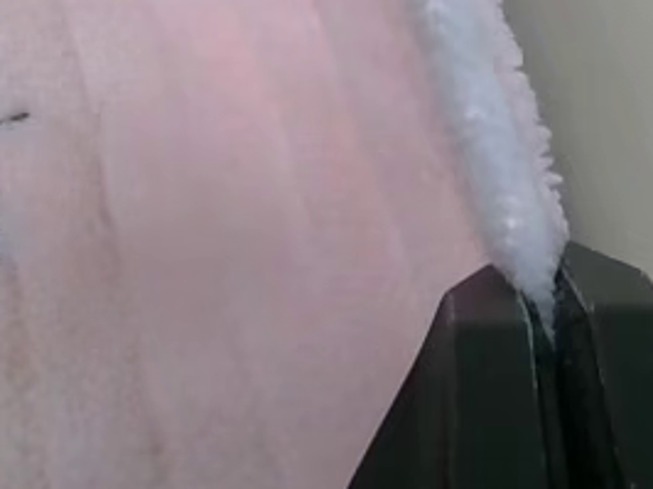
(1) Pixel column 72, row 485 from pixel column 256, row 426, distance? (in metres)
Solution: ~0.025 m
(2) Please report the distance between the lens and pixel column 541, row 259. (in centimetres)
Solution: ~8.4 cm
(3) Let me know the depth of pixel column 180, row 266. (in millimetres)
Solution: ~140 mm
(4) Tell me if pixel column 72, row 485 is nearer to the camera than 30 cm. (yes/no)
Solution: Yes
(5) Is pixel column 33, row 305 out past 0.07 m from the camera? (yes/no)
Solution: Yes
